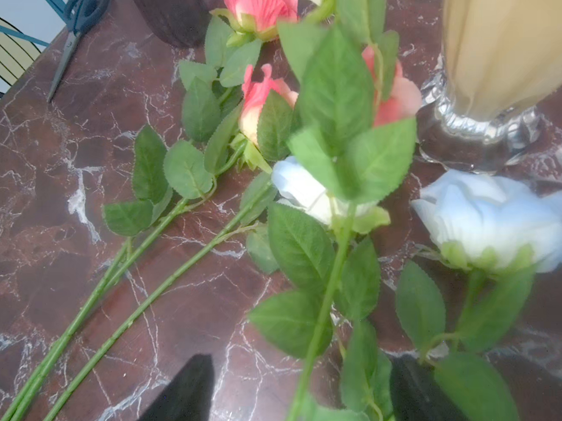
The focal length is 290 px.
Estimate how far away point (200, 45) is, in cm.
32.2
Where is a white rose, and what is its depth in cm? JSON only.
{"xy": [482, 212], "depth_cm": 15.6}
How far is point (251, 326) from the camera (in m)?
0.217
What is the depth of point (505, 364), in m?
0.177
